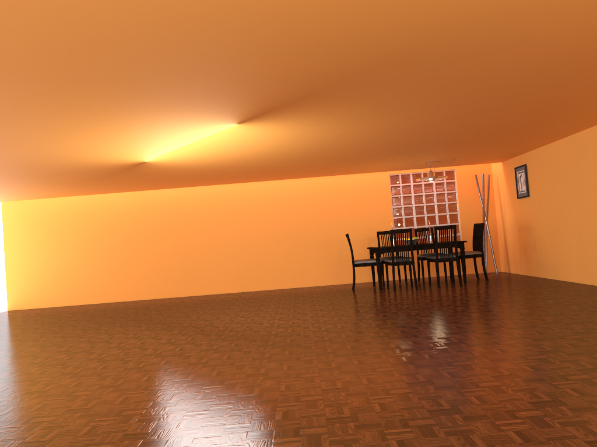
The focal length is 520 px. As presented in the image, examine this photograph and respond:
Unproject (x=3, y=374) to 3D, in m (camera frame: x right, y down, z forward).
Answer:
(-2.00, 1.03, 3.50)

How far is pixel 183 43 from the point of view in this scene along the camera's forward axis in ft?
8.00

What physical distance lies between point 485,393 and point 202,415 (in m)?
1.27

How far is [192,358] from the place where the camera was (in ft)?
11.6

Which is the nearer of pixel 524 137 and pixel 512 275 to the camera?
pixel 524 137

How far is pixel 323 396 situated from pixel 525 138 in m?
4.61

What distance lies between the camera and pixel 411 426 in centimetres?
198

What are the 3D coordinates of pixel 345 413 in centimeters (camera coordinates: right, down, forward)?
(20, 80, 219)

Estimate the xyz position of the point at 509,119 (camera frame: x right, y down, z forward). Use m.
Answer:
(1.96, -0.96, 4.78)

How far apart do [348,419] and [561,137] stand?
521 cm

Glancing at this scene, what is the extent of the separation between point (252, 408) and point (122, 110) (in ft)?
7.17

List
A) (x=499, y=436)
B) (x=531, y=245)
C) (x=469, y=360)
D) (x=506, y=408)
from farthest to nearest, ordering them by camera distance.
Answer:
(x=531, y=245), (x=469, y=360), (x=506, y=408), (x=499, y=436)

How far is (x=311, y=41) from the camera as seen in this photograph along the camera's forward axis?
8.29 ft

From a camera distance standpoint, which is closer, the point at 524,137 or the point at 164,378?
the point at 164,378

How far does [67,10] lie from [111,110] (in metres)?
1.48

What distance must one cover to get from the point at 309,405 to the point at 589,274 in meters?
4.74

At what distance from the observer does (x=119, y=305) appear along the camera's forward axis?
769cm

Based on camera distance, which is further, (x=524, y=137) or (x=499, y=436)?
(x=524, y=137)

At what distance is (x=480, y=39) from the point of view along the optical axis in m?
2.69

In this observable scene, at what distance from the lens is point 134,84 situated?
2.97 meters

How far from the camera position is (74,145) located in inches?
174

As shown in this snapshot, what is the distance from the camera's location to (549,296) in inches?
202

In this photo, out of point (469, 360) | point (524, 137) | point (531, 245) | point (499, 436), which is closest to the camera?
point (499, 436)
